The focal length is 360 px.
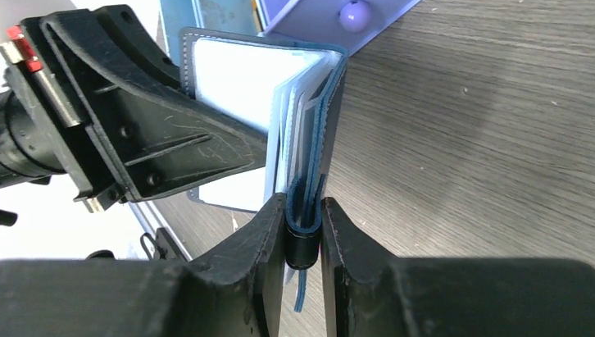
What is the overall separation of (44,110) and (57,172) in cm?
5.4

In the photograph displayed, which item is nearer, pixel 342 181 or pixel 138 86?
pixel 138 86

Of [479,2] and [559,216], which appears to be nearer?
[559,216]

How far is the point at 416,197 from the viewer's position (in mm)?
223

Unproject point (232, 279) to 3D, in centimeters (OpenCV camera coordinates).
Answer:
(-1.1, 1.9, 6.3)

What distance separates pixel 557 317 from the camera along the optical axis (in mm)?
30

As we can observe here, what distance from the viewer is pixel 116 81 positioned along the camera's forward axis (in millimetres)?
170

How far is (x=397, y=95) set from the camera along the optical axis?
0.756 feet

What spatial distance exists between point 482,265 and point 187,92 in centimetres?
17.9

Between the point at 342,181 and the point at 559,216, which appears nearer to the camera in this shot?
the point at 559,216

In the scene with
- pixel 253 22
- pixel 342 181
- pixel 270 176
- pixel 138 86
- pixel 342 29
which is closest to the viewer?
pixel 270 176

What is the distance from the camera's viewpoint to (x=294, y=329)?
0.33 meters

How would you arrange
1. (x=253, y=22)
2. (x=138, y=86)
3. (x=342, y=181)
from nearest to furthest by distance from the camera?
(x=138, y=86) → (x=342, y=181) → (x=253, y=22)

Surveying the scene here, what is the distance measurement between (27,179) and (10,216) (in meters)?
0.04

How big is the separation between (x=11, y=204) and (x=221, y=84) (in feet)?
2.10

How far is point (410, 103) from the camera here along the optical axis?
224mm

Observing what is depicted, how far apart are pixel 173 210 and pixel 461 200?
1.460ft

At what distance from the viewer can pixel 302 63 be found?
0.532ft

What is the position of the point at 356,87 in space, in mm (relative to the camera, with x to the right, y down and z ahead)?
(44, -59, 256)

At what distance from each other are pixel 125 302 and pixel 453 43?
0.21 meters

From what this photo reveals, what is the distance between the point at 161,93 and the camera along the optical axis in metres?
0.18

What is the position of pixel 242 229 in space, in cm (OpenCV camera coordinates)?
(-1.5, 1.8, 10.2)

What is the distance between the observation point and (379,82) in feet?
0.79
